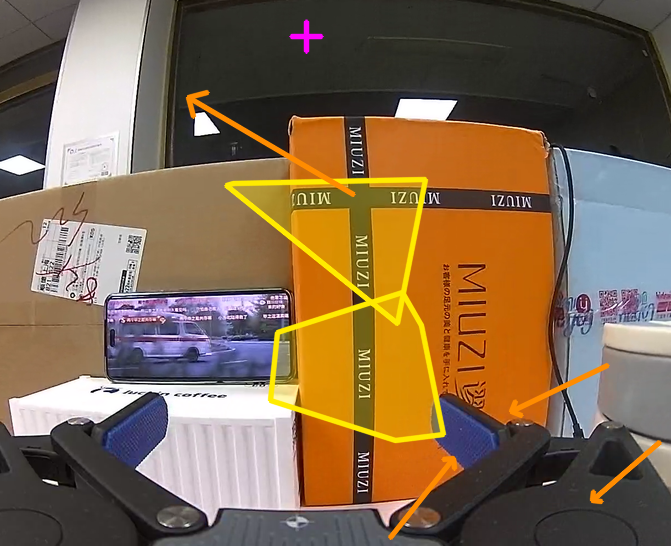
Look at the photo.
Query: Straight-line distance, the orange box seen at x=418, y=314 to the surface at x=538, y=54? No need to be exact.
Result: 125 inches
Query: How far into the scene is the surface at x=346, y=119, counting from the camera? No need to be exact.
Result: 11 inches
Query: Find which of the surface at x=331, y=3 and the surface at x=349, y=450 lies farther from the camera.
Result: the surface at x=331, y=3
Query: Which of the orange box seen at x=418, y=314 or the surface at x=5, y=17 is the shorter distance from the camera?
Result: the orange box seen at x=418, y=314
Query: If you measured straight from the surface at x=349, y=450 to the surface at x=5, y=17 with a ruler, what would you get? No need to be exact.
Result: 114 inches
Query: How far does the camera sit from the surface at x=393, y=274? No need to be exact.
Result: 11 inches
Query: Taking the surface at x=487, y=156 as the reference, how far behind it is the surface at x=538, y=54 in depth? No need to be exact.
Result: 88 inches
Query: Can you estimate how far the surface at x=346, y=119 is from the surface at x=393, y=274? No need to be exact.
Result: 5 inches
